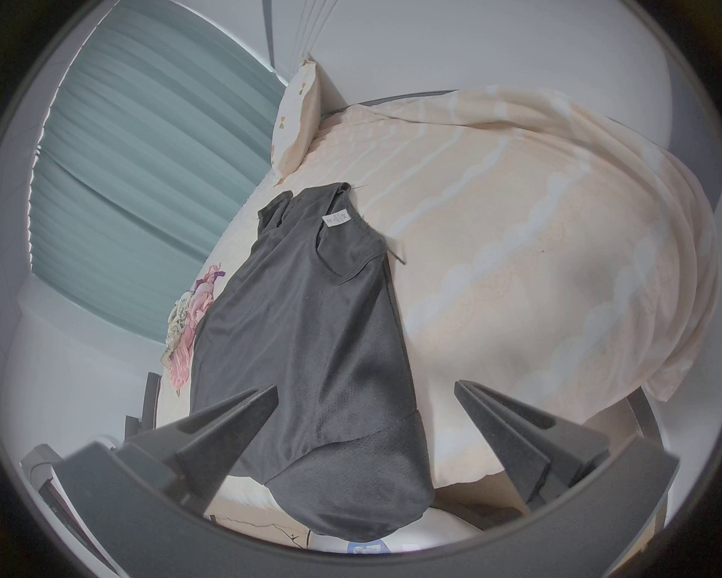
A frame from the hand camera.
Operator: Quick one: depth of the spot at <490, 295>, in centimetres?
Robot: It's 10.6 centimetres away.
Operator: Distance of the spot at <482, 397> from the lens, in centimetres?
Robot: Around 6.7 centimetres.
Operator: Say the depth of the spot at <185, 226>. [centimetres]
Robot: I'd estimate 129.7 centimetres.
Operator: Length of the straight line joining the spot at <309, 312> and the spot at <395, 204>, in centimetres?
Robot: Around 14.5 centimetres.
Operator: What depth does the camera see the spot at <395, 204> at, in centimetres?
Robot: Maybe 19.9 centimetres.
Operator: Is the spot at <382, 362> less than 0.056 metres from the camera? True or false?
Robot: false
